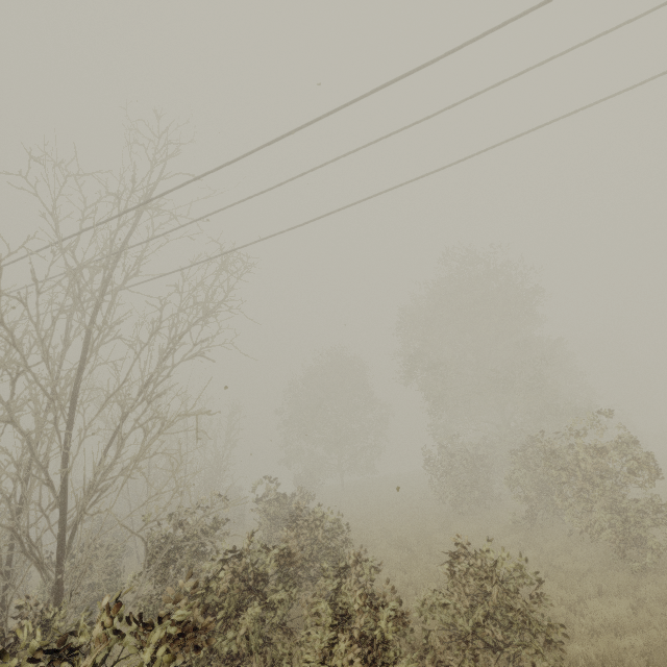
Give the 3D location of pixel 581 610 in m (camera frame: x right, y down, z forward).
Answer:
(5.75, 6.43, 7.75)

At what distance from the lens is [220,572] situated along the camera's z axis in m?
6.44

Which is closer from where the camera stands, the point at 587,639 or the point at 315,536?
the point at 587,639

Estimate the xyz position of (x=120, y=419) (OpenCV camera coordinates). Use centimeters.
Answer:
(-548, 221, 858)

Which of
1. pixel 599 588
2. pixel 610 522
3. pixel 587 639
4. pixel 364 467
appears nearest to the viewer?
pixel 587 639

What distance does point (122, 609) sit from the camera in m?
3.35

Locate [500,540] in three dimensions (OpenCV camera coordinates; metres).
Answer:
(6.63, 8.19, 13.21)

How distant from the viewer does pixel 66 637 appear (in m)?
3.13

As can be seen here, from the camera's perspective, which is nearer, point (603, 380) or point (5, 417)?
point (5, 417)

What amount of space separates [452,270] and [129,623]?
2759 cm

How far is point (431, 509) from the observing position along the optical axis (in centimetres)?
1925

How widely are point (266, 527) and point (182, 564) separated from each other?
510cm

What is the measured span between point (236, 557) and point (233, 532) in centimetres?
1704

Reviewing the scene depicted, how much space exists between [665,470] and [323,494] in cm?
2776

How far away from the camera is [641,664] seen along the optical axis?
19.5 ft

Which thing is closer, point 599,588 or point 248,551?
point 248,551

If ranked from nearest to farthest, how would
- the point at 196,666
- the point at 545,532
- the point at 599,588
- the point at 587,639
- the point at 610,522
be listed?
the point at 196,666 < the point at 587,639 < the point at 599,588 < the point at 610,522 < the point at 545,532

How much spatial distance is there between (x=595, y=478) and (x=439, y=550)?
5.71 m

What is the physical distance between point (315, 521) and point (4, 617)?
21.3 feet
